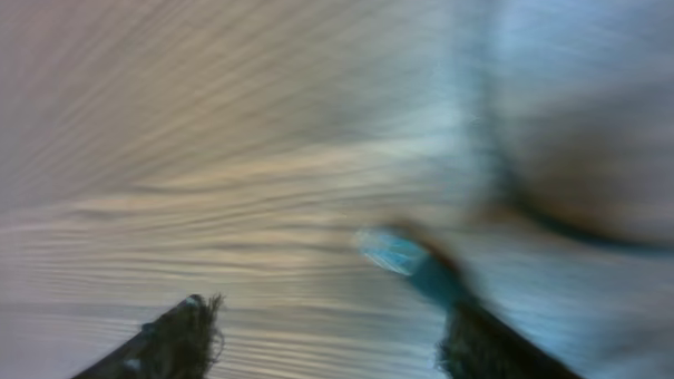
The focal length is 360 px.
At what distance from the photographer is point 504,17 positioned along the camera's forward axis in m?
0.11

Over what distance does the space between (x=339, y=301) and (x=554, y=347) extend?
81 mm

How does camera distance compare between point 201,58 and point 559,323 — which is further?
point 201,58

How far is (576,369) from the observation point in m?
0.12

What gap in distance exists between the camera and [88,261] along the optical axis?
0.24 meters

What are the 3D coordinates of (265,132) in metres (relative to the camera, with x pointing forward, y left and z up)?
(0.159, 0.032, 0.025)

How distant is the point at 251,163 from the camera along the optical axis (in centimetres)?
16.6

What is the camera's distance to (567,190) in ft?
0.37

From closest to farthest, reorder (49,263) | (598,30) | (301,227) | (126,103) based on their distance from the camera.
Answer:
(598,30), (301,227), (126,103), (49,263)

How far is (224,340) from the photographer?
196mm

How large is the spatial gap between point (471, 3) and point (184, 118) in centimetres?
13.9

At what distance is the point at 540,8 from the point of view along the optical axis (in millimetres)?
106

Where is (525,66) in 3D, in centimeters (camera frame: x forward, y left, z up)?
(11.1, -5.8, 3.8)

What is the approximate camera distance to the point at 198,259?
0.19 meters

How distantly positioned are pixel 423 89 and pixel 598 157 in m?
0.06

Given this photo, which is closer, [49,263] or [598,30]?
[598,30]

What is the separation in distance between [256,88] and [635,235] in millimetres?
145

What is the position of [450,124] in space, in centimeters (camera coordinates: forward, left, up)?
(12.4, -3.9, 2.2)

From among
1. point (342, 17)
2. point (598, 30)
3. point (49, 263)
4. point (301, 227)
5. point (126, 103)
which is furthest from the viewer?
point (49, 263)

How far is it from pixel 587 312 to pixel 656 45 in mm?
81

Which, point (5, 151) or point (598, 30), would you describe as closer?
point (598, 30)

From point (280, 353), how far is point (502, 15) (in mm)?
172

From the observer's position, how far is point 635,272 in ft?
0.35
